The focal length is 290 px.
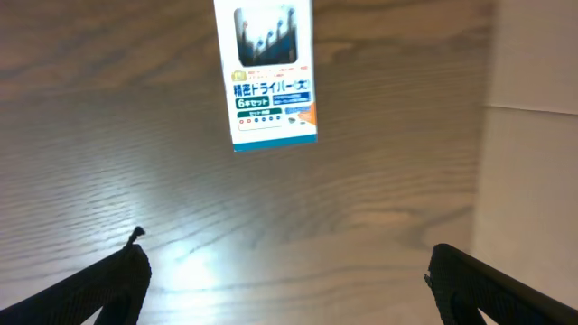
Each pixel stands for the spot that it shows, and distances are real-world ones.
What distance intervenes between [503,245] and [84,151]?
0.466m

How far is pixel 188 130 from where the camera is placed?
263mm

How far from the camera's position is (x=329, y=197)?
0.311m

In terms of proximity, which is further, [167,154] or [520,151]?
[520,151]

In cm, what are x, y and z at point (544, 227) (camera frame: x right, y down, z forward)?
(28.2, 7.3, 31.7)

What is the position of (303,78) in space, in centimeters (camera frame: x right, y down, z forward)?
(1.5, -6.9, 24.7)

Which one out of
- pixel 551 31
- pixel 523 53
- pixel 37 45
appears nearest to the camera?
pixel 37 45

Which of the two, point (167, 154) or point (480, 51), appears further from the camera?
point (480, 51)

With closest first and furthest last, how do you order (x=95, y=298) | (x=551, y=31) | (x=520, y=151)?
(x=95, y=298) → (x=551, y=31) → (x=520, y=151)

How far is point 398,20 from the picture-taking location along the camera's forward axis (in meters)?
0.272

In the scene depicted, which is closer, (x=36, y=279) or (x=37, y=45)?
(x=37, y=45)

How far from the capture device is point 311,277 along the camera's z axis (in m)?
0.337

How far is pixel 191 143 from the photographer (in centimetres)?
26.7

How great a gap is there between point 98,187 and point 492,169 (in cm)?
41.6

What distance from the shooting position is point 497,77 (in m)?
0.307

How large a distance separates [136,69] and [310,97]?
0.480ft

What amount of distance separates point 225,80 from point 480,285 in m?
0.216

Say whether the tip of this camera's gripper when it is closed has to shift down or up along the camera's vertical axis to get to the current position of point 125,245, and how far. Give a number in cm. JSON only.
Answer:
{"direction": "down", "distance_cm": 4.7}

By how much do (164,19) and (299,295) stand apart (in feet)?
1.027

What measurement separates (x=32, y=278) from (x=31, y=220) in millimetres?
61

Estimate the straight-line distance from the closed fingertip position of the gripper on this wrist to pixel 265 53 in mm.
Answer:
187

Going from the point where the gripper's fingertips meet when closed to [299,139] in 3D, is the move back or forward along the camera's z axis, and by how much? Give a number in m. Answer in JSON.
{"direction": "forward", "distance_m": 0.169}

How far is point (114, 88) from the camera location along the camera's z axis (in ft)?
0.792

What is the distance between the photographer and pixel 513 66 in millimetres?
296

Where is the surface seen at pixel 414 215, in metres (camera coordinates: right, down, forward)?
(0.149, 0.063, 0.340)

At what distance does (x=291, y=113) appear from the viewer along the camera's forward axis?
10.00 inches

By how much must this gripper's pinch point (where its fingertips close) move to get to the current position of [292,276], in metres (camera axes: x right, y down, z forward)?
(0.007, 0.096, 0.237)
